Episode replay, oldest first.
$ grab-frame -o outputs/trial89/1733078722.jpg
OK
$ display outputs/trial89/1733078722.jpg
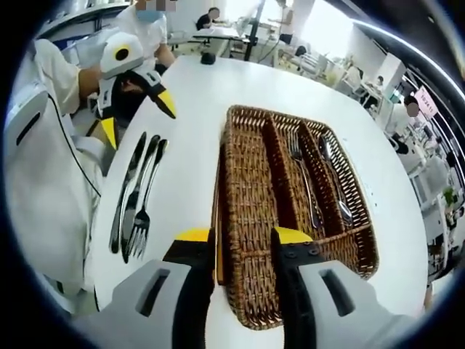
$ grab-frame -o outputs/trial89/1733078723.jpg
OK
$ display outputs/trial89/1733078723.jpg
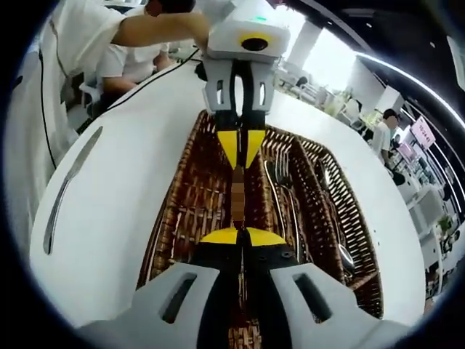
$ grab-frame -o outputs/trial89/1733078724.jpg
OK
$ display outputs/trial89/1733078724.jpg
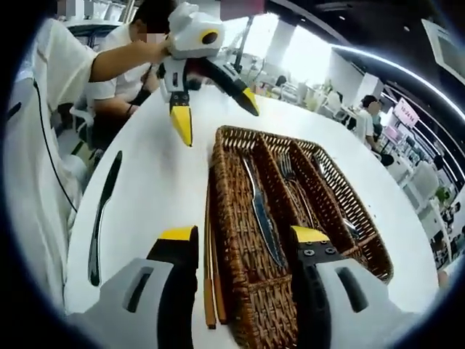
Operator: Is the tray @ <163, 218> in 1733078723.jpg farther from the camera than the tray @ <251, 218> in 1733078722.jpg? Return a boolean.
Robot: false
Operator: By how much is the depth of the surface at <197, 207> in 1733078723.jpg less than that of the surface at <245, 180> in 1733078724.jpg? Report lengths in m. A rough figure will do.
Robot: 0.09
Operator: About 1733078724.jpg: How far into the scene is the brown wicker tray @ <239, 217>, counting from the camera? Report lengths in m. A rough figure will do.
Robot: 0.20
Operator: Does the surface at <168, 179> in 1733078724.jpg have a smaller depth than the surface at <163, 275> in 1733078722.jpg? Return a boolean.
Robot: false
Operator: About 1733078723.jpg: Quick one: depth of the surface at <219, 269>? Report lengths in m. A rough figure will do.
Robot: 0.06
